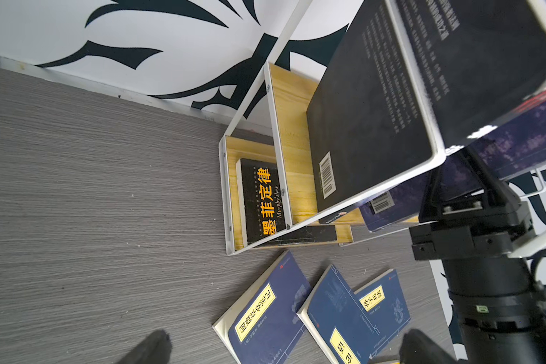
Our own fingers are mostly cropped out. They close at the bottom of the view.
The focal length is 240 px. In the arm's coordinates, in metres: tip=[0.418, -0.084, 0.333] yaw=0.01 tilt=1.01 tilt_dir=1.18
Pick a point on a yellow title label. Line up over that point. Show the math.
Yellow title label: pixel (264, 299)
Where the gripper would land: (161, 331)
Error right in the picture ≈ 0.155 m
Error up in the picture ≈ 0.043 m
Picture right, in the arm's axes = (cos(yaw), sin(yaw)) = (cos(0.01), sin(0.01)) = (1.000, 0.010)
Picture up, in the arm's axes = (-sin(yaw), cos(yaw)) = (-0.010, 1.000)
Move = error right × picture right + error up × picture up = 0.155 × (1.000, 0.010) + 0.043 × (-0.010, 1.000) = (0.155, 0.045) m
Target = tip + move = (0.418, -0.084) + (0.155, 0.045) = (0.573, -0.039) m
Length of the move = √(0.155² + 0.045²) = 0.161 m
Lined up to begin with (within 0.02 m)? 0.161 ≥ 0.02, so no
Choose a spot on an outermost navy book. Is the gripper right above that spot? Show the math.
Outermost navy book: pixel (259, 328)
Where the gripper would land: (161, 331)
Error right in the picture ≈ 0.149 m
Error up in the picture ≈ 0.002 m
Picture right, in the arm's axes = (cos(yaw), sin(yaw)) = (cos(0.01), sin(0.01)) = (1.000, 0.010)
Picture up, in the arm's axes = (-sin(yaw), cos(yaw)) = (-0.010, 1.000)
Move = error right × picture right + error up × picture up = 0.149 × (1.000, 0.010) + 0.002 × (-0.010, 1.000) = (0.149, 0.003) m
Target = tip + move = (0.418, -0.084) + (0.149, 0.003) = (0.567, -0.081) m
Length of the move = √(0.149² + 0.003²) = 0.149 m
Lined up (within 0.02 m)? 0.149 ≥ 0.02, so no
